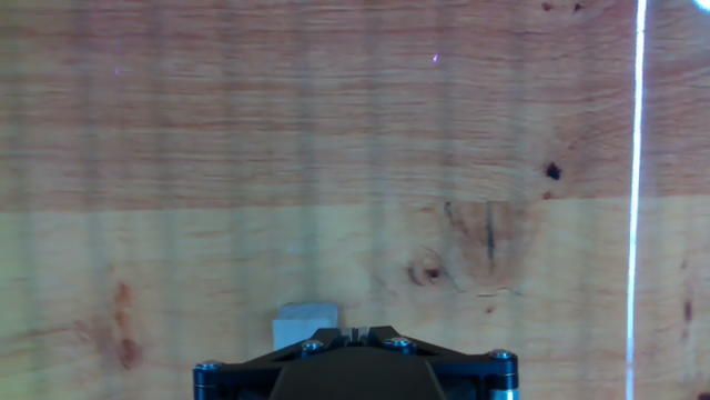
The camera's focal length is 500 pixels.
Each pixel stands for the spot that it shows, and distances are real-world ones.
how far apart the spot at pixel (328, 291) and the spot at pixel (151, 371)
approximately 11.4 centimetres
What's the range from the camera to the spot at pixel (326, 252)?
approximately 29.0 centimetres
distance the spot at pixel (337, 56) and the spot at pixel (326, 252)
approximately 11.1 centimetres
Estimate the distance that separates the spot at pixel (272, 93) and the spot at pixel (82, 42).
approximately 10.7 centimetres
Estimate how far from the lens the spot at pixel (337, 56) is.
approximately 27.9 centimetres
